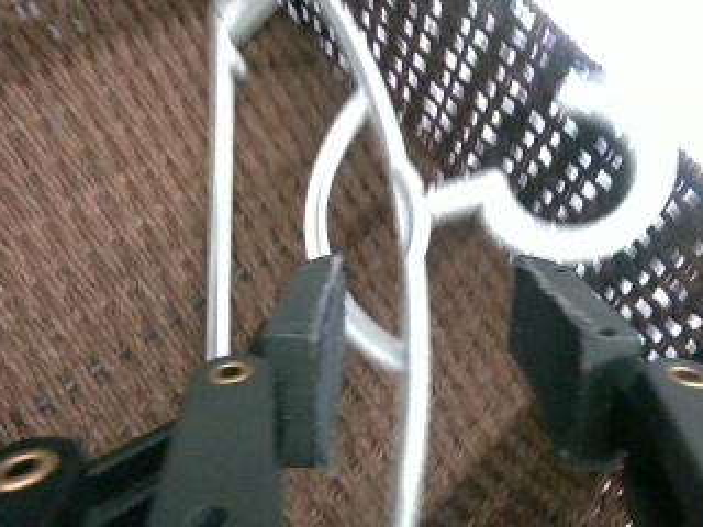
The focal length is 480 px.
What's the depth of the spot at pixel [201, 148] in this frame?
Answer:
27.5 cm
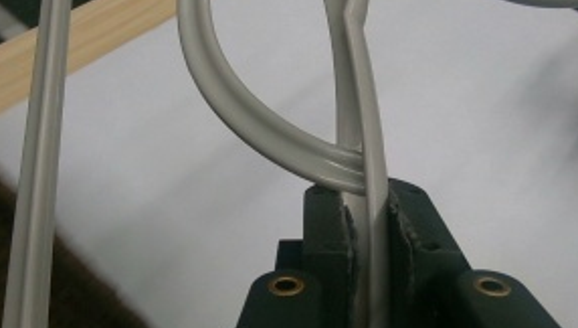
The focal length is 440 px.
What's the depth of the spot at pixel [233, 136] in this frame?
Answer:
38.5 cm
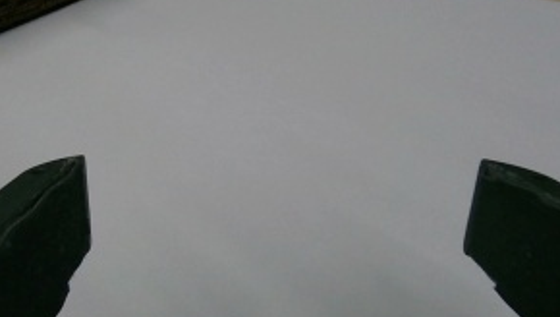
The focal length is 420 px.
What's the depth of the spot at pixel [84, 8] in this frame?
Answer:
40.5 cm
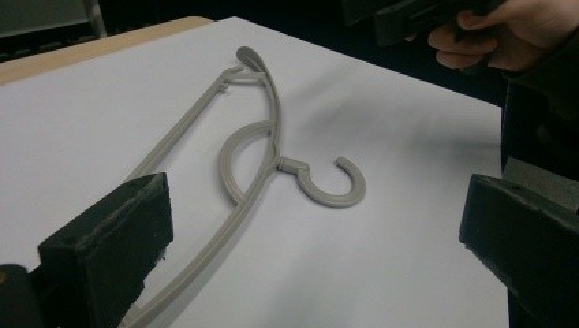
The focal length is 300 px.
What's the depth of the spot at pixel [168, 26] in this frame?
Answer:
55.4 cm
